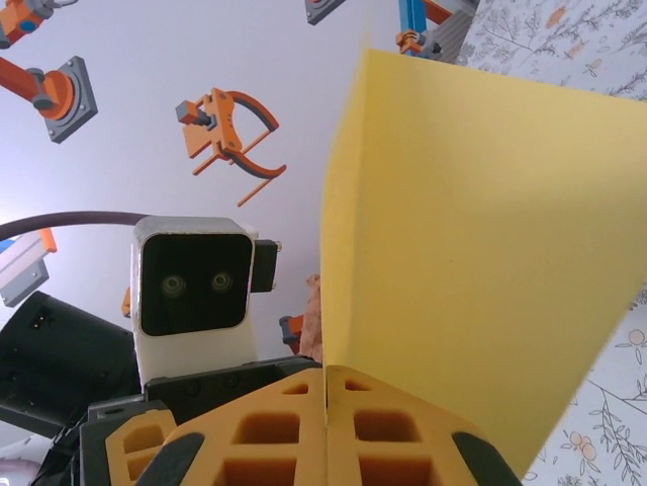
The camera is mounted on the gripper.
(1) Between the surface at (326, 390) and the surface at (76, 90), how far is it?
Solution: 0.632 metres.
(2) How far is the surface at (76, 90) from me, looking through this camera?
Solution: 0.549 metres.
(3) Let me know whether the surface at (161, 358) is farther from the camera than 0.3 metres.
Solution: No.
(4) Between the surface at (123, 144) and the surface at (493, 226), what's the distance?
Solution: 0.594 metres.
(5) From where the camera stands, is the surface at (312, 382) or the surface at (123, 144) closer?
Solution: The surface at (312, 382).
